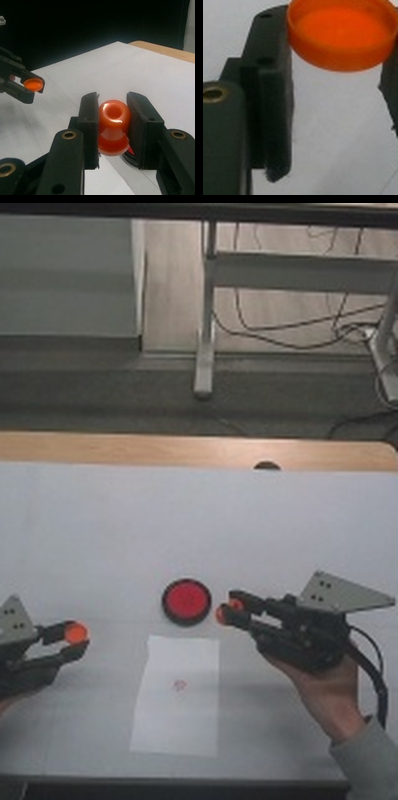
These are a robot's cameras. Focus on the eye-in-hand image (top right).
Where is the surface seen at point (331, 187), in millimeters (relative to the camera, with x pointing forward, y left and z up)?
(157, -13, -37)

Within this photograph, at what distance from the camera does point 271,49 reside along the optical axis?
3.19 inches

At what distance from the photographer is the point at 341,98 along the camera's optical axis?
0.179 metres

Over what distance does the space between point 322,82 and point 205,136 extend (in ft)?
0.404

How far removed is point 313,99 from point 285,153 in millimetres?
97

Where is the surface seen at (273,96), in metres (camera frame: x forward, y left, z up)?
(0.078, 0.006, 0.000)

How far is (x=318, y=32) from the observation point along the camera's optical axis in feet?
0.275

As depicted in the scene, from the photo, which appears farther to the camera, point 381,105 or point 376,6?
point 381,105

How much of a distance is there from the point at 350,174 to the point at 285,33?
0.299 ft

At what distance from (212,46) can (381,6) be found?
0.125m

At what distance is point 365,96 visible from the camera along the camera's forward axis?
179mm

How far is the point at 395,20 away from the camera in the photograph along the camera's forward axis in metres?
0.087

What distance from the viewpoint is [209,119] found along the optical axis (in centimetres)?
6.8

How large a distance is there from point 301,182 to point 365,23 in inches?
3.54

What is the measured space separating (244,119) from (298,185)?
0.094 meters

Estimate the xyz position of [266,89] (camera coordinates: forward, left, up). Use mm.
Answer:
(78, 7, 2)

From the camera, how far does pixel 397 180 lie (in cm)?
15.9

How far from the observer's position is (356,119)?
17.3 centimetres

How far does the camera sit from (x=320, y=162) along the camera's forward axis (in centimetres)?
16.3
